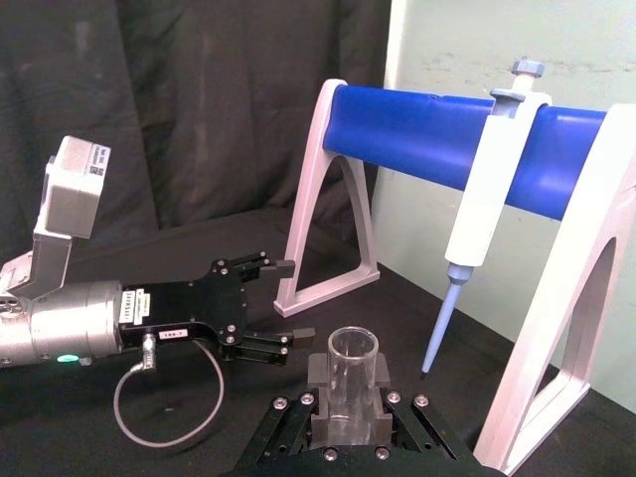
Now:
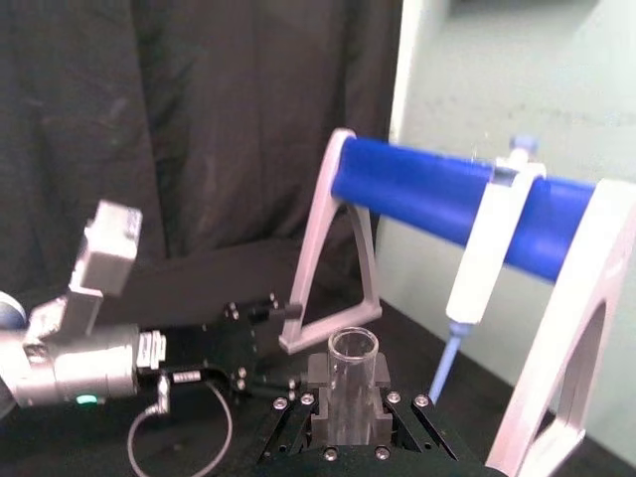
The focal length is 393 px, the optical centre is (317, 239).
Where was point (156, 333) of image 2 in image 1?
[140, 290]
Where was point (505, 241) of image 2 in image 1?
[506, 180]
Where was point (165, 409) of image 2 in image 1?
[150, 366]
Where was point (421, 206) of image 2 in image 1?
[417, 151]
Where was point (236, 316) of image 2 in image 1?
[224, 272]
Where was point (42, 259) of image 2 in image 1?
[28, 231]
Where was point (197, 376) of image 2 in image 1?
[184, 333]
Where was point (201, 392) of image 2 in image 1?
[191, 354]
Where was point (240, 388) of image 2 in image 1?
[230, 343]
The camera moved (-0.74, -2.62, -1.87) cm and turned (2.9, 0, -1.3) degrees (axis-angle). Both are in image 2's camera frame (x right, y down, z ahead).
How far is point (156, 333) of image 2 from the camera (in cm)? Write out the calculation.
In image 1: (140, 290)
Lens distortion: small
Without the rotation = (140, 290) rotated by (-2.9, 0, 1.3) degrees = (137, 306)
Parallax in y = 306 − 333 = -27 px
Pixels from centre = 306 − 239 = 67 px
Depth = (focal length × move down − pixels from centre × move ahead) / parallax = (393 × (-2.62) − 67 × (-1.87)) / (-27) = (-1029.66 − (-125.29)) / (-27) = -904.37 / (-27) = 33.5 cm
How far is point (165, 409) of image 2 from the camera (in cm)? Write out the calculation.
In image 1: (150, 366)
Lens distortion: small
Without the rotation = (150, 366) rotated by (-2.9, 0, 1.3) degrees = (144, 384)
Parallax in y = 384 − 409 = -25 px
Pixels from centre = 384 − 239 = 145 px
Depth = (focal length × move down − pixels from centre × move ahead) / parallax = (393 × (-2.62) − 145 × (-1.87)) / (-25) = (-1029.66 − (-271.15)) / (-25) = -758.51 / (-25) = 30.3 cm
